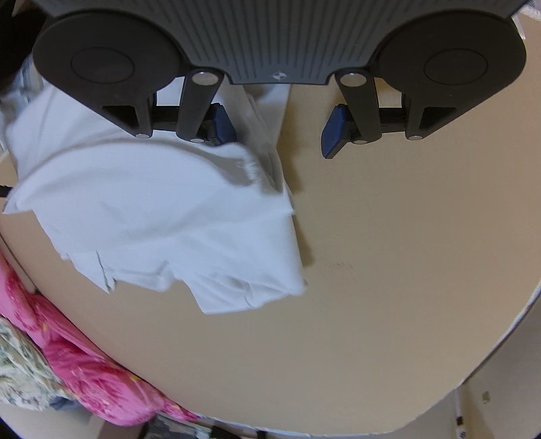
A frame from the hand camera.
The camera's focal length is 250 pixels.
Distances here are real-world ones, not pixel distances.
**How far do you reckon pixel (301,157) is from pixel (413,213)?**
Close to 115 mm.

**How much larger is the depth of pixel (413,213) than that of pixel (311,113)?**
About 29 mm further away.

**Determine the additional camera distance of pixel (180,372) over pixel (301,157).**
That's about 399 mm.

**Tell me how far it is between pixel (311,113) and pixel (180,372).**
Approximately 754 mm.

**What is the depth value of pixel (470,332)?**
Looks like 289 mm.

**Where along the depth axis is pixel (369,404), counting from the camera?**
Approximately 517 mm.

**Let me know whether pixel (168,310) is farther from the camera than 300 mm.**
yes

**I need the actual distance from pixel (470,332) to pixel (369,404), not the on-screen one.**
Approximately 409 mm.

